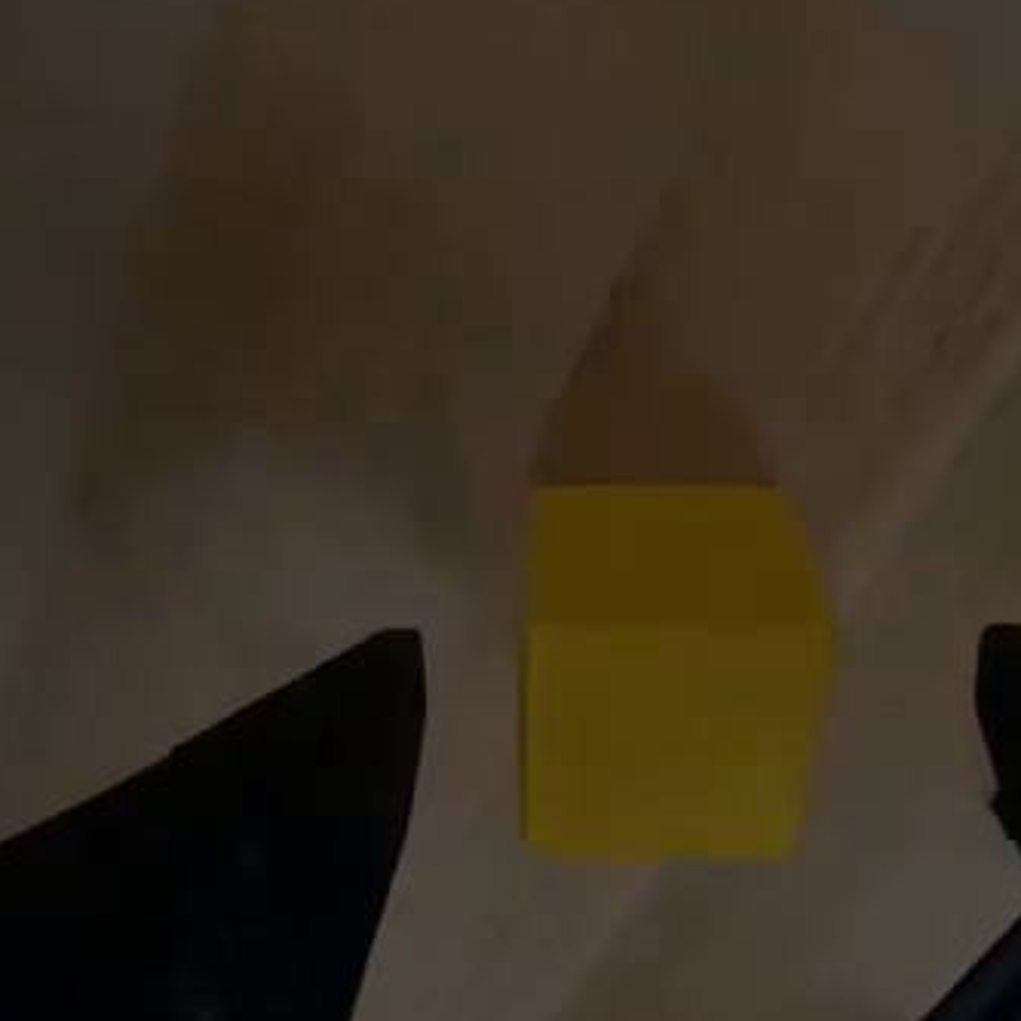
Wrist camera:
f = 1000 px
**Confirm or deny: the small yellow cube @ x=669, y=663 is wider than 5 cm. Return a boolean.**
False

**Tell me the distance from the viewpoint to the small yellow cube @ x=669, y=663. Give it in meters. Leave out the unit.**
0.093

